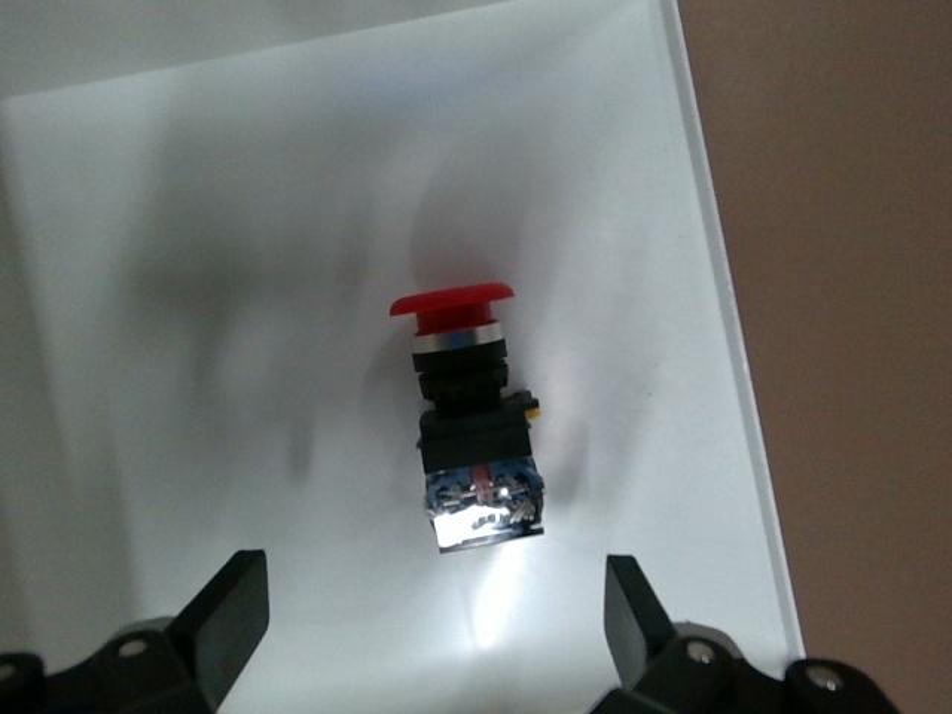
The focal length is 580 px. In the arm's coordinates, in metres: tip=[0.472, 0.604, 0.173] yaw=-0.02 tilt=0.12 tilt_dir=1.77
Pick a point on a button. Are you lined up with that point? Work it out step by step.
Button: pixel (469, 433)
Spot straight below the gripper: (444, 557)
Offset right in the picture: about 0.008 m
Offset up in the picture: about 0.037 m
Picture right, in the arm's axes = (cos(yaw), sin(yaw)) = (cos(-0.02), sin(-0.02)) = (1.000, -0.020)
Picture up, in the arm's axes = (-sin(yaw), cos(yaw)) = (0.020, 1.000)
Move = offset right * picture right + offset up * picture up = 0.008 * (1.000, -0.020) + 0.037 * (0.020, 1.000) = (0.009, 0.037) m
Target = tip + move = (0.472, 0.604) + (0.009, 0.037) = (0.481, 0.641) m
Length of the move = sqrt(0.009^2 + 0.037^2) = 0.038 m
Lined up (within 0.02 m)? 0.038 >= 0.02, so no
